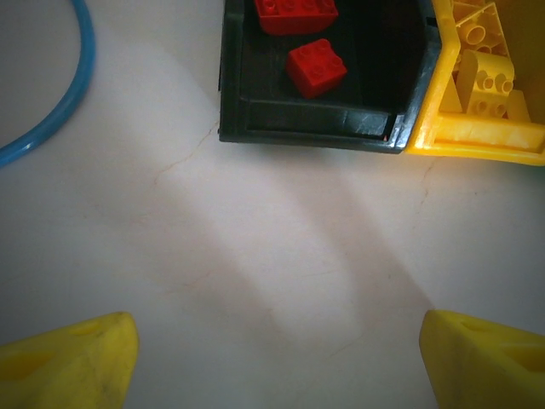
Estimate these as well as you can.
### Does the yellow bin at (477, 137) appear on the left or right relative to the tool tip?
right

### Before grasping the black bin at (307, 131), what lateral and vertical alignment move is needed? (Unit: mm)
right 18, then up 23

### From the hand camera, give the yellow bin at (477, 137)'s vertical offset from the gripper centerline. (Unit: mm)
up 16

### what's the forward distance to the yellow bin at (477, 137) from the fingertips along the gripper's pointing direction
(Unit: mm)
152

